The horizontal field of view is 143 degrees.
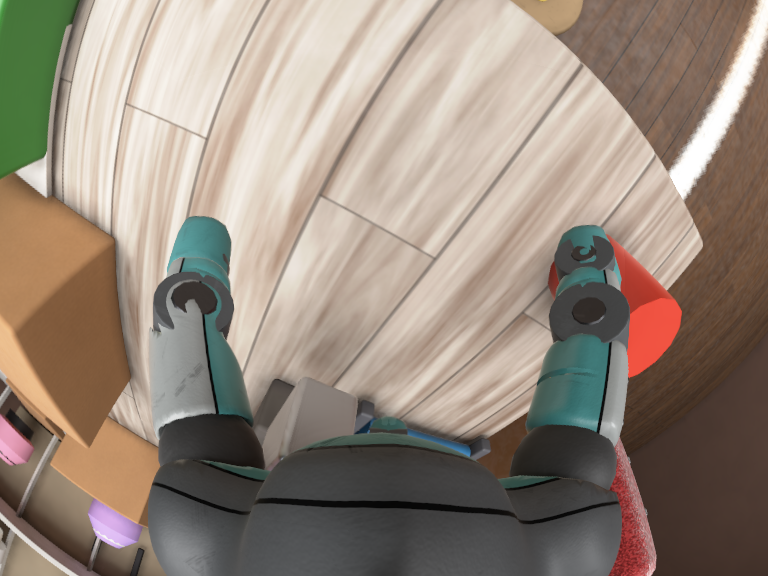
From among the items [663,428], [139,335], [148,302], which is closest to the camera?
[148,302]

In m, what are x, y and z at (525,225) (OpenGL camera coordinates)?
(0.150, 0.066, -0.298)

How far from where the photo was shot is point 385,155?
0.268 meters

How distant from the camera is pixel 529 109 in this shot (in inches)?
9.05

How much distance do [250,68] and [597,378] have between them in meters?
0.329

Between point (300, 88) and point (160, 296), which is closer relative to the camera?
point (160, 296)

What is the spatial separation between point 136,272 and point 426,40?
0.483m

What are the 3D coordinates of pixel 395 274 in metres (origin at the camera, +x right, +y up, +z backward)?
(0.013, 0.015, -0.342)

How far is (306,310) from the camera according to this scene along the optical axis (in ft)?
1.246

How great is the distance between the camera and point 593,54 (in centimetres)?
64.3

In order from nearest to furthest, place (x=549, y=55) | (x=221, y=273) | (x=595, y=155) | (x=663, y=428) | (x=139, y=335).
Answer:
1. (x=221, y=273)
2. (x=549, y=55)
3. (x=595, y=155)
4. (x=139, y=335)
5. (x=663, y=428)

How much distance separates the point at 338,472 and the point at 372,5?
30.7 cm

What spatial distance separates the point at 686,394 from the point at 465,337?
3.142 meters

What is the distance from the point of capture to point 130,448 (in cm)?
73.7

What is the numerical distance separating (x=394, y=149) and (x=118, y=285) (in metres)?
0.486

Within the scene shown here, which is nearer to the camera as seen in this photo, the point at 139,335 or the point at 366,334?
the point at 366,334

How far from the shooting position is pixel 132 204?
299mm

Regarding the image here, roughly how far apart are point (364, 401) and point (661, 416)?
3241 mm

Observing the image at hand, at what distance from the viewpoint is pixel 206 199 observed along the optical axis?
0.977ft

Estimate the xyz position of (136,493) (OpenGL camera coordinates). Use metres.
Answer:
(-0.852, -0.707, -0.639)

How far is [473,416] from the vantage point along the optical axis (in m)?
0.502

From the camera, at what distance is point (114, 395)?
0.460 metres

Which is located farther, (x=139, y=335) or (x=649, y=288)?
(x=139, y=335)
